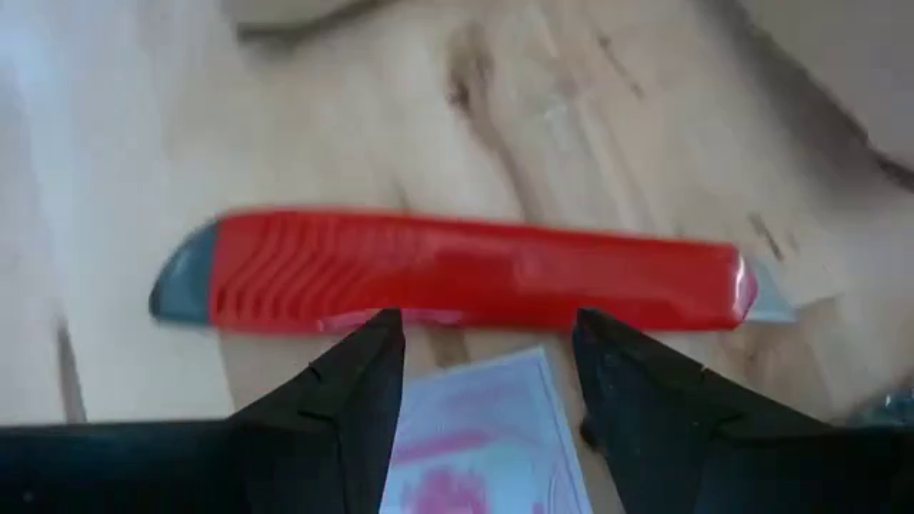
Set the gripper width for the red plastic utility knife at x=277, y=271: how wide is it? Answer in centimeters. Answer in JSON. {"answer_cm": 2.6}
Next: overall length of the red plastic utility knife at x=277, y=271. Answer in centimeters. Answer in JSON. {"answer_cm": 15.0}
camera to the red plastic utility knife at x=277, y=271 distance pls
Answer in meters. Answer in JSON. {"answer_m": 0.111}
